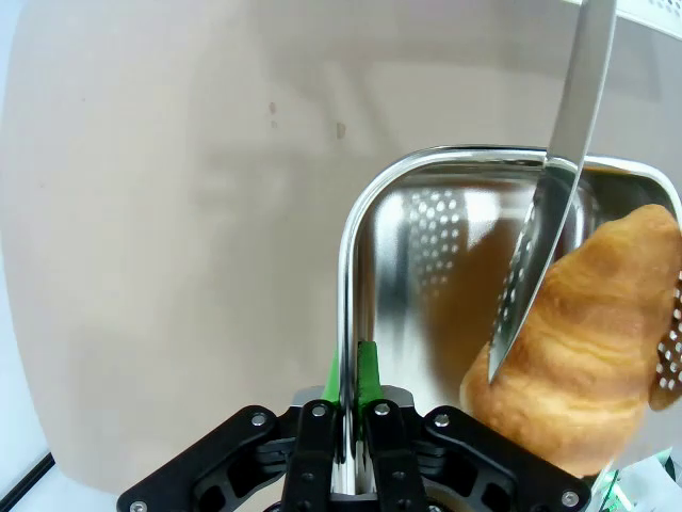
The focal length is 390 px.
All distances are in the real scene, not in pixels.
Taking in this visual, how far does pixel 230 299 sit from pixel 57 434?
1.029 feet

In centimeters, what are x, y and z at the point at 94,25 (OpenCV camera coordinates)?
(-24.2, -23.2, 27.2)

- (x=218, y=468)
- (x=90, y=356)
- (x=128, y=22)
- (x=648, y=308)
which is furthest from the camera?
(x=90, y=356)

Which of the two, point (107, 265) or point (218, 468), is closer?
point (218, 468)

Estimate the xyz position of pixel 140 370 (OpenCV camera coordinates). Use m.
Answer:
(-0.196, 0.107, 0.333)

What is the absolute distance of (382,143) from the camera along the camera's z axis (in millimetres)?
302

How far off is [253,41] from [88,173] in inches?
7.51

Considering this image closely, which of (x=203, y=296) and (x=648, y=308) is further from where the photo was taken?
(x=203, y=296)

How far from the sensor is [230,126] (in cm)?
29.7

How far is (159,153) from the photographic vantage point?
0.298 m

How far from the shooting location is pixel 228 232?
0.312m

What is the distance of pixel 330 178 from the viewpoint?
30.7 centimetres

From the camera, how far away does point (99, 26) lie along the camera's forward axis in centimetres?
27.3

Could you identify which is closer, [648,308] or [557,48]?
[648,308]

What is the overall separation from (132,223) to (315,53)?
215 mm

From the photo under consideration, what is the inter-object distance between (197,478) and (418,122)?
0.294 m

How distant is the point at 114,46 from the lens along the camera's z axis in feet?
0.912

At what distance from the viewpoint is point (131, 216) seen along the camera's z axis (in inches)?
12.09

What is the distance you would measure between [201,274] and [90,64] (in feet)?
0.775

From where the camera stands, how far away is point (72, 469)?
14.13 inches

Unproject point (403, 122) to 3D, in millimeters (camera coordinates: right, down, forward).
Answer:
(51, -114, 300)

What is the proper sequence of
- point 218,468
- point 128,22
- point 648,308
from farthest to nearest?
1. point 128,22
2. point 648,308
3. point 218,468

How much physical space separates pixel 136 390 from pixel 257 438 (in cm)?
31.3
